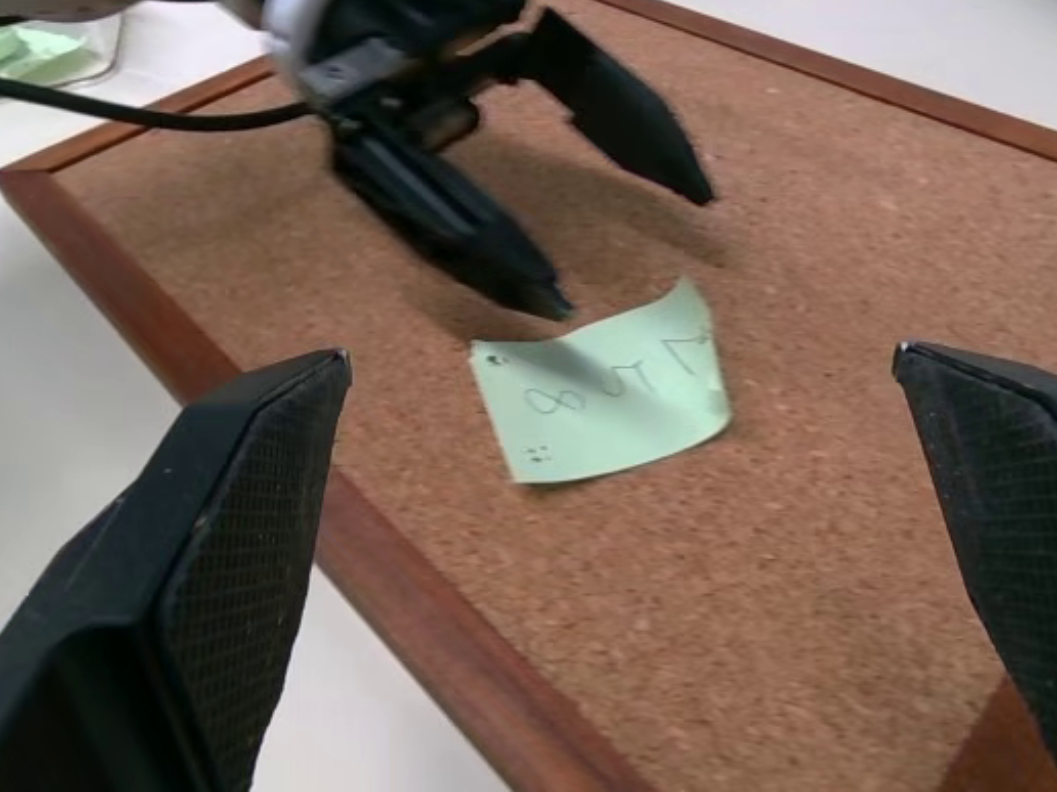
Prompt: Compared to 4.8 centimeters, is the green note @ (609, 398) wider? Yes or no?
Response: Yes

